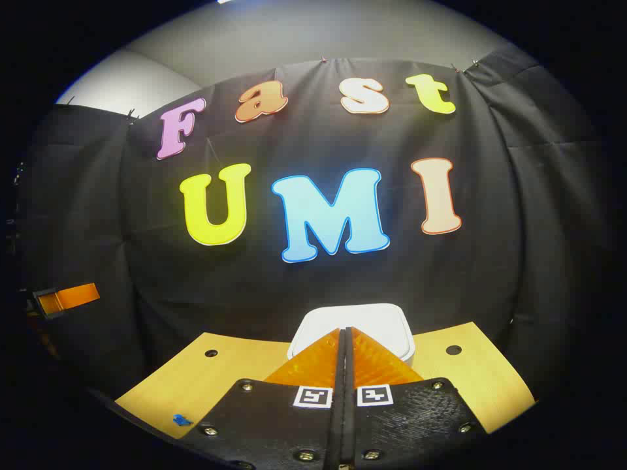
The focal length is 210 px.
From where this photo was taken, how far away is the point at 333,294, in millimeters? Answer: 632 millimeters.
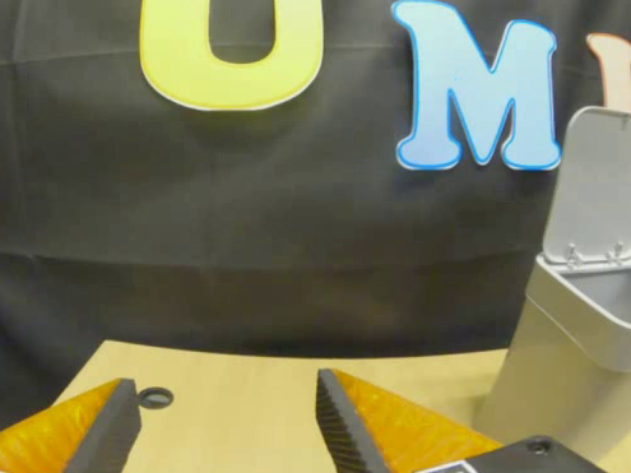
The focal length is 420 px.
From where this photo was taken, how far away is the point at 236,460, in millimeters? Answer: 428 millimeters.
